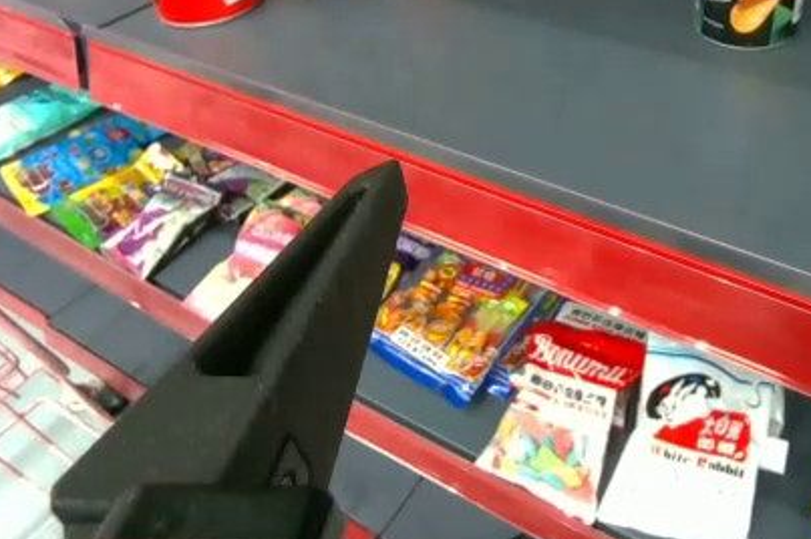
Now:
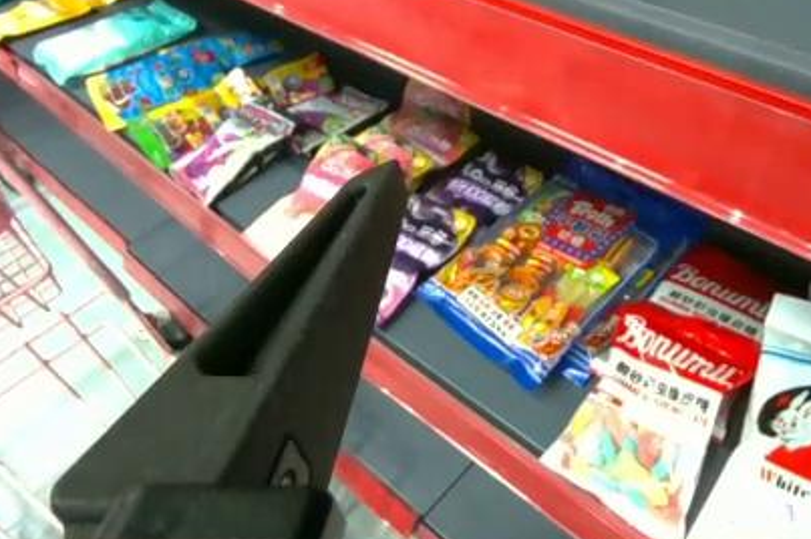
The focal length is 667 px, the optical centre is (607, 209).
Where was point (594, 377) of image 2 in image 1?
[514, 389]
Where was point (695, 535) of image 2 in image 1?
[604, 506]
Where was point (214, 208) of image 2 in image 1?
[151, 280]
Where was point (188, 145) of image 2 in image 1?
[116, 224]
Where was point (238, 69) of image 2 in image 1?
[155, 143]
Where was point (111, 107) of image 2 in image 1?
[30, 193]
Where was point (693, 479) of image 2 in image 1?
[599, 462]
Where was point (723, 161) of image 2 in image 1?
[549, 257]
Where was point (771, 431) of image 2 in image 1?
[657, 414]
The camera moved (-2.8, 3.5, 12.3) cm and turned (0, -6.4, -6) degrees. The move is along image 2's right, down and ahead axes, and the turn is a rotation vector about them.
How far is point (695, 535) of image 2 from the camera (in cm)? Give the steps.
In image 1: (604, 506)
Lens distortion: small
Without the rotation = (604, 506) rotated by (0, 6.4, 6) degrees = (647, 509)
Disparity in x = 647 - 695 = -48 px
Pixels from centre = 647 - 607 = 40 px
Depth = (focal length * move right - pixels from centre * move ahead) / disparity = (667 * (-2.8) - 40 * 12.3) / (-48) = (-1867.6 - 492) / (-48) = -2359.6 / (-48) = 49.2 cm
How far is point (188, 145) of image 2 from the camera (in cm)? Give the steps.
In image 1: (116, 224)
Lens distortion: small
Without the rotation = (116, 224) rotated by (0, 6.4, 6) degrees = (223, 179)
Disparity in x = 223 - 188 = 35 px
Pixels from centre = 223 - 607 = -384 px
Depth = (focal length * move right - pixels from centre * move ahead) / disparity = (667 * (-2.8) - (-384) * 12.3) / 35 = (-1867.6 - (-4723.2)) / 35 = 2855.6 / 35 = 81.6 cm
